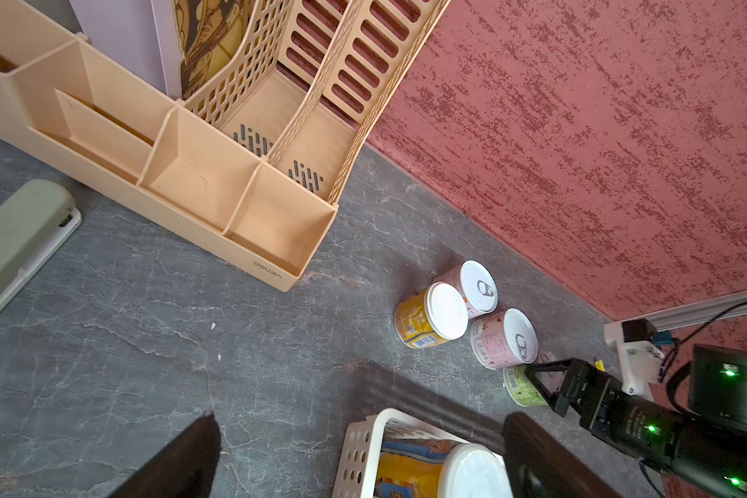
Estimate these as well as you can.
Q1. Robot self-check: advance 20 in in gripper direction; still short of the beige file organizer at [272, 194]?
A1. No.

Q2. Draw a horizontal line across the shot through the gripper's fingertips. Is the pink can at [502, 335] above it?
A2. Yes.

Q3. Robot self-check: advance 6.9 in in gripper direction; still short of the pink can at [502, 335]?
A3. Yes.

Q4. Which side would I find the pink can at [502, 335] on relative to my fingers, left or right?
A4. Looks like right.

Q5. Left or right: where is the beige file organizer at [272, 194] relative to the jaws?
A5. Hmm, left.

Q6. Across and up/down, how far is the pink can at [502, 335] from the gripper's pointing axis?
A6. You'd move 8.0 in to the right and 7.5 in down.

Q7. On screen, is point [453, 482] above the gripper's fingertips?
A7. No.

